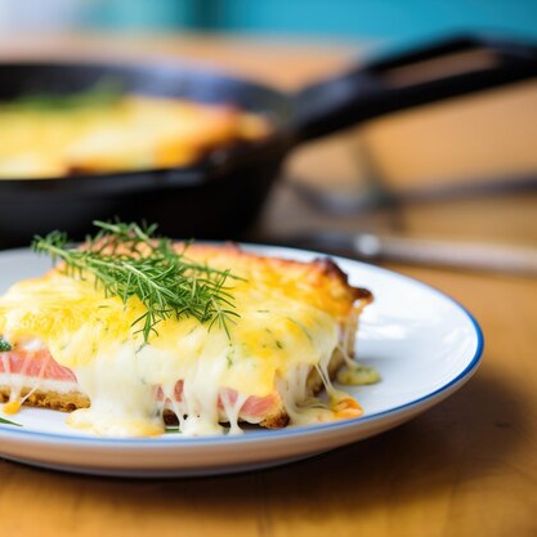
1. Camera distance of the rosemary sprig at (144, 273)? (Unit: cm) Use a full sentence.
The estimated depth of the rosemary sprig at (144, 273) from the camera is 55.2 centimeters.
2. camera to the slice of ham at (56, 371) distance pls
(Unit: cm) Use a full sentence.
The slice of ham at (56, 371) is at a depth of 54.1 centimeters.
